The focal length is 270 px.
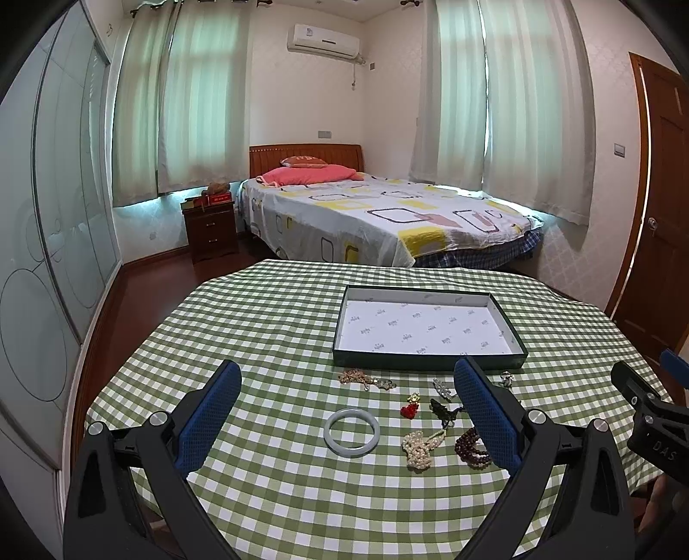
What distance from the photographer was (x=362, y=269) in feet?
2.420

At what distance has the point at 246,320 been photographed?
506 millimetres

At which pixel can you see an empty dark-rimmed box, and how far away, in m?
[431,361], 0.378 m

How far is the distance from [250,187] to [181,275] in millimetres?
927

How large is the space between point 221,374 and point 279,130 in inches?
113.38

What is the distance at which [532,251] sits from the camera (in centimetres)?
161.0

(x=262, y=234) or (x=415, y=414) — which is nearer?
(x=415, y=414)

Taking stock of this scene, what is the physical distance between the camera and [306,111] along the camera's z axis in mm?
2396

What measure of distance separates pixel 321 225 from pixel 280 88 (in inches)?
84.31

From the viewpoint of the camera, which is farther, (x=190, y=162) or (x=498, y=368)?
(x=190, y=162)

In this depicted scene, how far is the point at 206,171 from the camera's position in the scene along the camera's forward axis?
2.008 meters

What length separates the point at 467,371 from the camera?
10.0 centimetres

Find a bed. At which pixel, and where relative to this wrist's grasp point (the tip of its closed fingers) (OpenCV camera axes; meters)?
(379,216), offset (0.122, -0.318, 0.873)

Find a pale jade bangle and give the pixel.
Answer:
(352, 432)

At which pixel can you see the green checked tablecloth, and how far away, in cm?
(267,328), 48.5 cm

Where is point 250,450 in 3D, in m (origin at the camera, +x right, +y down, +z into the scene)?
(-0.119, 0.197, 0.262)

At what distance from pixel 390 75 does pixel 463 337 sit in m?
2.956

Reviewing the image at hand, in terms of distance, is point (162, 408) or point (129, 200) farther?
point (129, 200)

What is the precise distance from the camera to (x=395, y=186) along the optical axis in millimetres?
2005

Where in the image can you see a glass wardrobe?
(43,259)

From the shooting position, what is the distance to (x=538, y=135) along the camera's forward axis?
1.220m

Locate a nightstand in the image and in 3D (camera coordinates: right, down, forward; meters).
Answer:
(211,231), at (-1.169, -0.491, 2.008)

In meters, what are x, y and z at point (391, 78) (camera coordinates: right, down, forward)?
(0.469, -2.284, 2.171)
